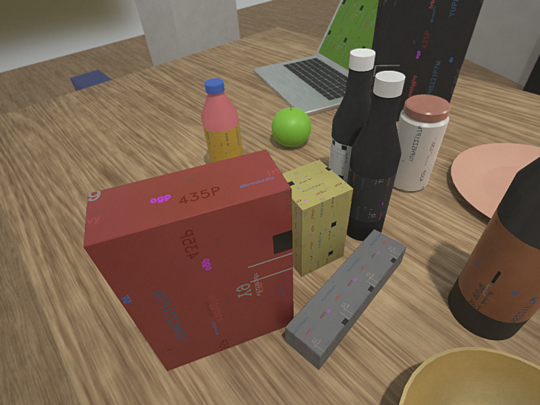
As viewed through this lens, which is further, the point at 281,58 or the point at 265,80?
the point at 281,58

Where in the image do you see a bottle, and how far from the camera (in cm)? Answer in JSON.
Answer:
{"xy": [375, 158], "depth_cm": 39.0}

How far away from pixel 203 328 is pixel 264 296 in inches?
2.74

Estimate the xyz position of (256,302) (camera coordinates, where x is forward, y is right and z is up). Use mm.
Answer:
(337, -14, -101)

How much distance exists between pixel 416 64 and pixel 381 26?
104 millimetres

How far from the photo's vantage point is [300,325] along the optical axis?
0.358 m

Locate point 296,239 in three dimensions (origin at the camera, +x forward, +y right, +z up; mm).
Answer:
(409, 33, -45)

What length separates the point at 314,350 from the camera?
1.106 ft

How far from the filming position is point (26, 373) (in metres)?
1.204

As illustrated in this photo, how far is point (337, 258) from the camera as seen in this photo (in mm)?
462

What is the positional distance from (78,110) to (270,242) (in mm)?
805

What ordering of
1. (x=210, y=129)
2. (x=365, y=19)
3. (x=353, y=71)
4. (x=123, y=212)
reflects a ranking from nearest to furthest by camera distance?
(x=123, y=212), (x=353, y=71), (x=210, y=129), (x=365, y=19)

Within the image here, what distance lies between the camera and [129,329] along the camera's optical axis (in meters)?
0.403

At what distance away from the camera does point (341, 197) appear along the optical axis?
382 millimetres

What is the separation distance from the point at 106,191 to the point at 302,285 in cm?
27.0

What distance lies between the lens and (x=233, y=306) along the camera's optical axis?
32.9 centimetres

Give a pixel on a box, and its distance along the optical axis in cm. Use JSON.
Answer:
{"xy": [198, 254], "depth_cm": 26.4}

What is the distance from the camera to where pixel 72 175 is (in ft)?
2.126

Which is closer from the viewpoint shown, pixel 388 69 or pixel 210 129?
pixel 210 129
